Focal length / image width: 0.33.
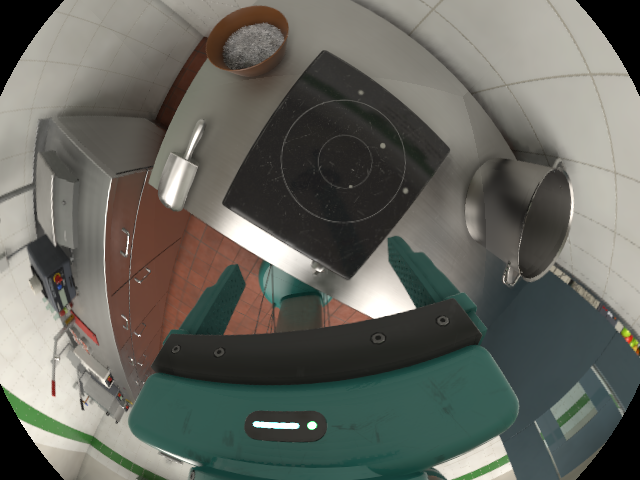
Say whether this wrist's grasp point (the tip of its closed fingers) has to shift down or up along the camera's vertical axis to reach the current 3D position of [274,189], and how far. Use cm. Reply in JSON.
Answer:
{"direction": "up", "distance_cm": 10.0}

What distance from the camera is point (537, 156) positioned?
29.1cm

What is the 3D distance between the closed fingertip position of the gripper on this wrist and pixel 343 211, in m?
0.218

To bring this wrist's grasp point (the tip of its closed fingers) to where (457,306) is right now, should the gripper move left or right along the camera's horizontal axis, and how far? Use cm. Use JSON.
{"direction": "right", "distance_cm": 5.0}

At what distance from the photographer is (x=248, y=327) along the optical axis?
175.1 centimetres

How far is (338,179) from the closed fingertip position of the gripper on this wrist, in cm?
21.8

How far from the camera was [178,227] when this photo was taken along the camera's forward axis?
1127 mm

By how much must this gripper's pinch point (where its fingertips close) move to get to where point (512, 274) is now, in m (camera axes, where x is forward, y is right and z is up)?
(0.331, 0.636, -0.096)

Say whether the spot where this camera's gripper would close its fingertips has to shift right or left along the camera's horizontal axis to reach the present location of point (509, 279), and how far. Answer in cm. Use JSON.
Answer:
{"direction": "right", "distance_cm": 63.7}

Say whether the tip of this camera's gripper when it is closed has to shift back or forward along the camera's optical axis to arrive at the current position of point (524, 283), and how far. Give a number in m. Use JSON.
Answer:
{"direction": "forward", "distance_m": 0.345}

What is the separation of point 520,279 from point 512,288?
0.047 metres

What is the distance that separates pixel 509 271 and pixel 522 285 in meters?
0.138

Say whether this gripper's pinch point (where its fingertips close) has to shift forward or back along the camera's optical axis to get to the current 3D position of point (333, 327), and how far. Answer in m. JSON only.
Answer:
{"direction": "back", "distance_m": 0.090}

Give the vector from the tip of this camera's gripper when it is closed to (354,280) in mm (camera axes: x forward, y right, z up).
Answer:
(335, 87, -78)

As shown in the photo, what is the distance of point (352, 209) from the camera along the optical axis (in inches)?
13.90

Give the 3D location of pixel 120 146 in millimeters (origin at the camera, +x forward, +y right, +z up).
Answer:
(519, -806, 378)

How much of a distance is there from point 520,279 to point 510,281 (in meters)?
0.048

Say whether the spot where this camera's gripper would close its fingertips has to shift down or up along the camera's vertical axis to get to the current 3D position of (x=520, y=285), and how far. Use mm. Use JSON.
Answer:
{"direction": "down", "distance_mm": 146}

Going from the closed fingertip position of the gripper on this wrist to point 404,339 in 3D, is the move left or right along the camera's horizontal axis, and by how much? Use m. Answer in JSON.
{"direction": "right", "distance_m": 0.029}

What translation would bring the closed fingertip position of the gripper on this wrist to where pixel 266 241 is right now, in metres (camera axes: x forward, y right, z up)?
(0.292, -0.109, 0.014)
